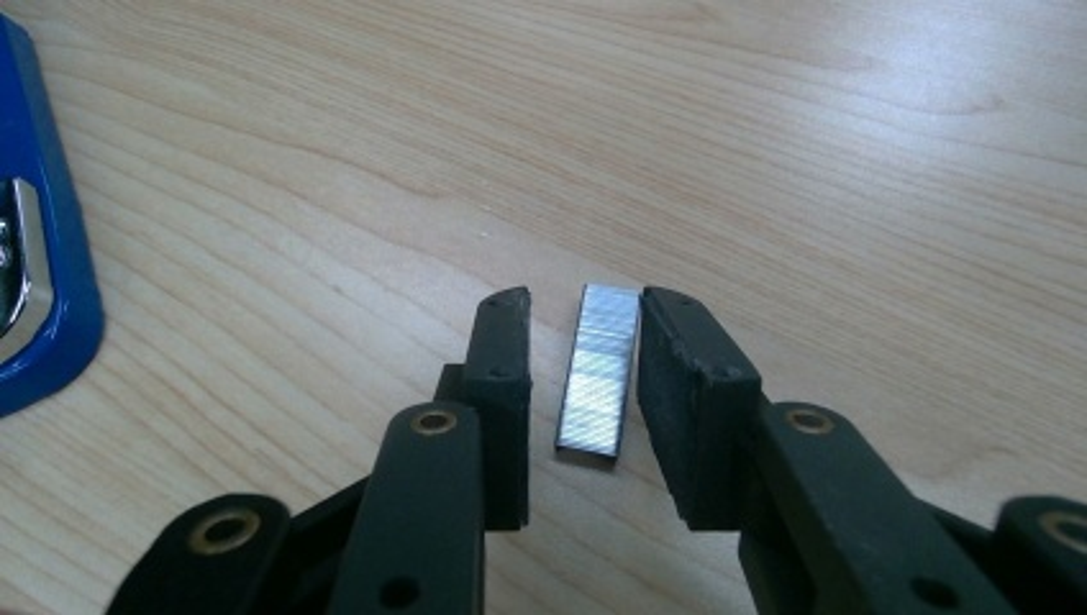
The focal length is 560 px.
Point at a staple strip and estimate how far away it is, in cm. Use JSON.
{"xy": [603, 372], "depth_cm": 11.2}
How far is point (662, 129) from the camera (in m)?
0.150
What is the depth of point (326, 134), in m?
0.155
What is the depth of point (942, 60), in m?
0.156
